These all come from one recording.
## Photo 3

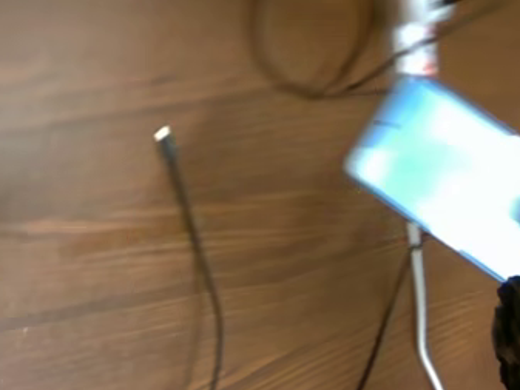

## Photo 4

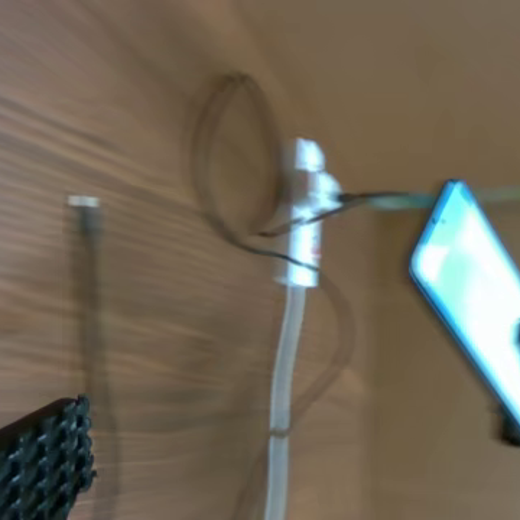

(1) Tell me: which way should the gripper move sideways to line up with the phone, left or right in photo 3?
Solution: Right
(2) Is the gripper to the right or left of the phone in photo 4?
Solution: Left
